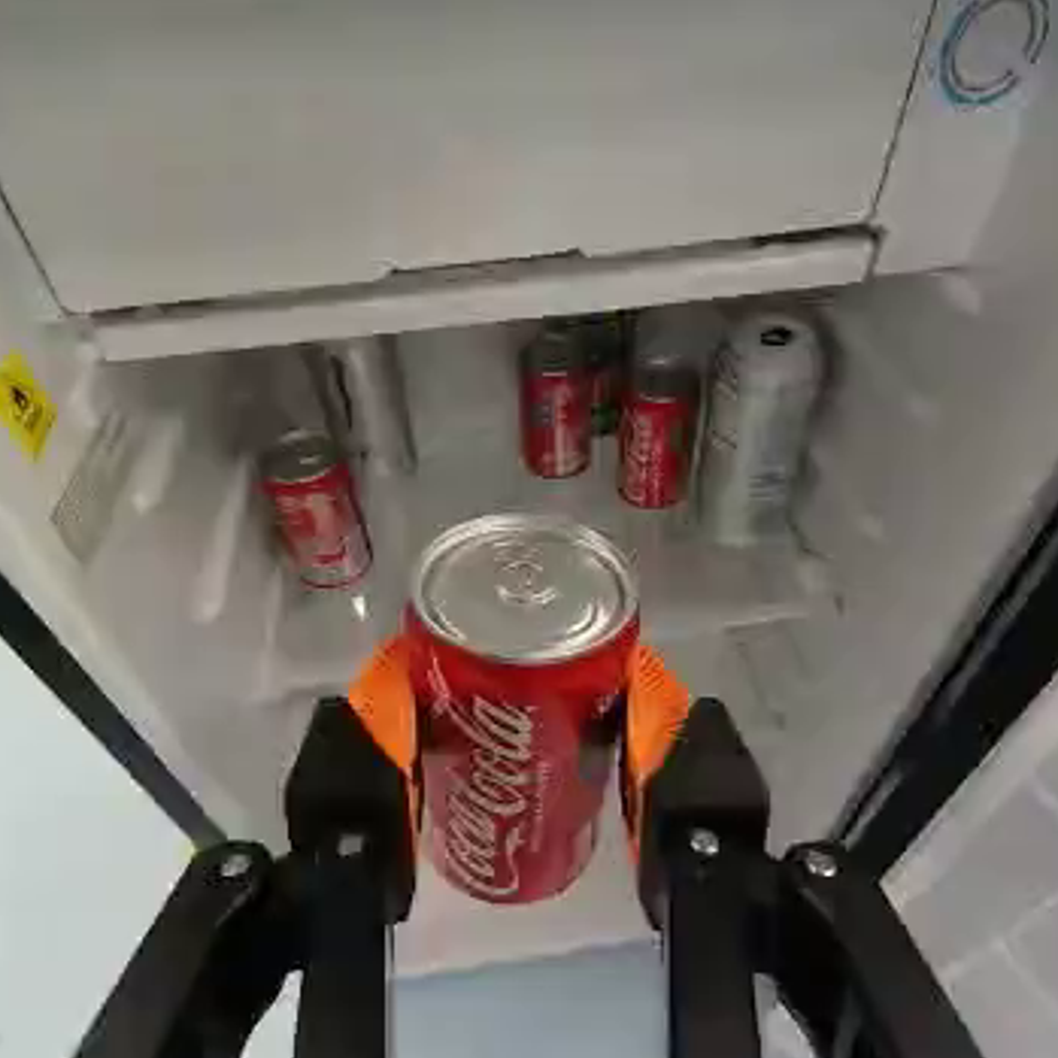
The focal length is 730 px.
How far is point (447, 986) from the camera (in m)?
0.691
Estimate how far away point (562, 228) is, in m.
0.287
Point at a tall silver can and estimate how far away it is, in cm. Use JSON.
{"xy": [768, 371], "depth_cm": 42.8}
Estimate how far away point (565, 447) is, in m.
0.568
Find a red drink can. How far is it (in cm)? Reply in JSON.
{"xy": [525, 616], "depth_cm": 12.8}
